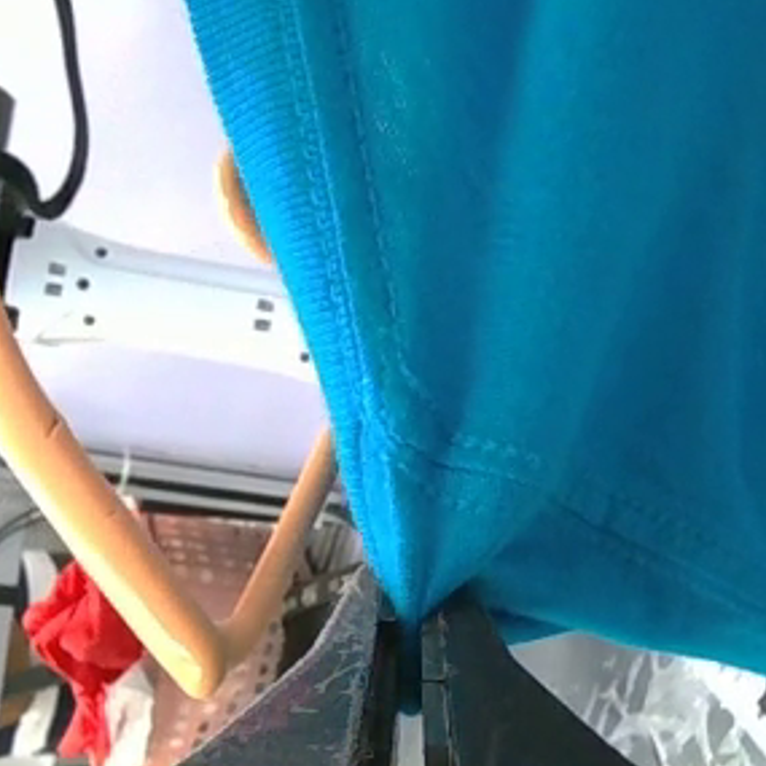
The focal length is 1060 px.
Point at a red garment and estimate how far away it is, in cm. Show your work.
Location: (76, 627)
Edge pixels: (64, 570), (109, 731)
Size in the image = sqrt((109 - 64)**2 + (731 - 570)**2) = 167 px
Physical size ~ 15.5 cm
Distance from the camera = focal length * physical size / size in the image = 1060 * 15.5 / 167 = 98.4 cm
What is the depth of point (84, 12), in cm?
72.6
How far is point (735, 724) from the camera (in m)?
0.49
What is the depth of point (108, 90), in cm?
75.5
